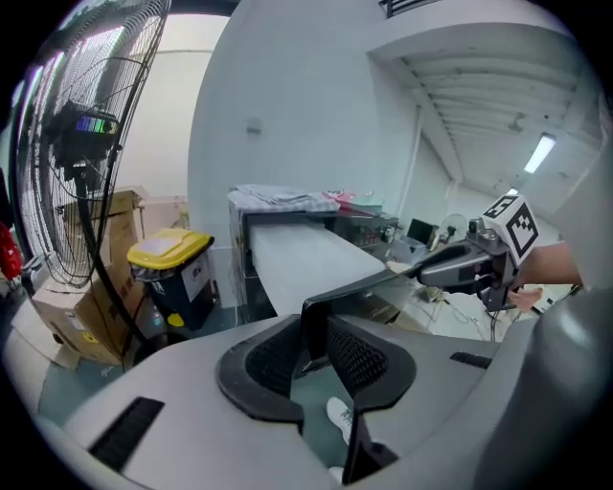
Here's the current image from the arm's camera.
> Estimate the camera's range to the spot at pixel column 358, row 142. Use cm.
111.7 cm
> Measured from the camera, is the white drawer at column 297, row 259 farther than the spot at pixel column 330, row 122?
no
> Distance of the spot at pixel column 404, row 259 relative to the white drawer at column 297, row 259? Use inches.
66.8 in
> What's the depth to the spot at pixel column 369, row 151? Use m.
1.219 m
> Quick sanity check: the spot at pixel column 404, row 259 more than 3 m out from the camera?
no
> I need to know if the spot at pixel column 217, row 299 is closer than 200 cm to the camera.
yes
